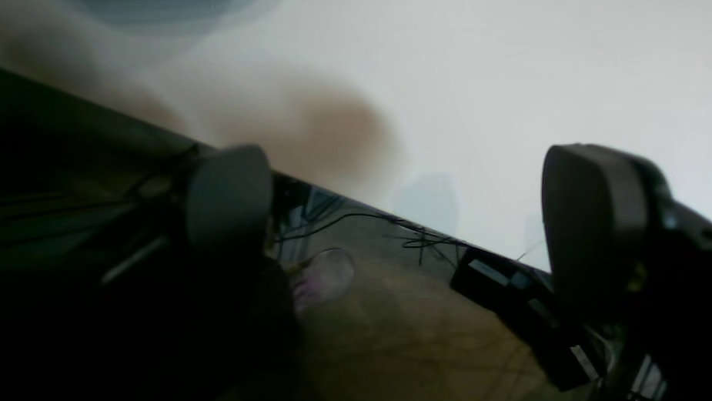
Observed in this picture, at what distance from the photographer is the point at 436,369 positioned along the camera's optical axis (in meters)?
0.95

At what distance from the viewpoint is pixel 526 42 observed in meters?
0.17

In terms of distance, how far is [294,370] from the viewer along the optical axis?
3.541 feet

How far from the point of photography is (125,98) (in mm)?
222

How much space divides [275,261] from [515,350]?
59.4 cm

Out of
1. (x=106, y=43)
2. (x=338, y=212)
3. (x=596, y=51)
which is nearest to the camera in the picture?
(x=596, y=51)

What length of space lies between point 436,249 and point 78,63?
2.574 ft

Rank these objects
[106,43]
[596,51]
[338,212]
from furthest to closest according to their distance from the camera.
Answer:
[338,212] → [106,43] → [596,51]

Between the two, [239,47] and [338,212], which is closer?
[239,47]

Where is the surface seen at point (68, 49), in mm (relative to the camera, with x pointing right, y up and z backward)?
(-141, 75, -227)

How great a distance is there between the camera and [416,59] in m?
0.18

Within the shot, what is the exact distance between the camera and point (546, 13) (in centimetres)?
16.1

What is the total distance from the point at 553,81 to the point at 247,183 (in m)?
0.13

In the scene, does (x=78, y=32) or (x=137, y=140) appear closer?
(x=78, y=32)

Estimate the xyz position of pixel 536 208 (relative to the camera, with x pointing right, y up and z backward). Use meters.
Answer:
(0.077, -0.004, -0.170)

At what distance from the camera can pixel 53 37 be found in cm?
22.8

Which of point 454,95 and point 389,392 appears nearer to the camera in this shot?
point 454,95

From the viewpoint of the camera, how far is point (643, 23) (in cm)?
15.0

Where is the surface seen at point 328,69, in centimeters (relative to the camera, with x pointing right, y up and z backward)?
(-1.2, 5.9, -19.2)

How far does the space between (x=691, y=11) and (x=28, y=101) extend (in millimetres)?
1449

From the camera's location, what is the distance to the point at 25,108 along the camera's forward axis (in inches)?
47.52

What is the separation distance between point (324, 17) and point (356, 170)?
7.0 cm

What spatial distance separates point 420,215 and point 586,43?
0.10m
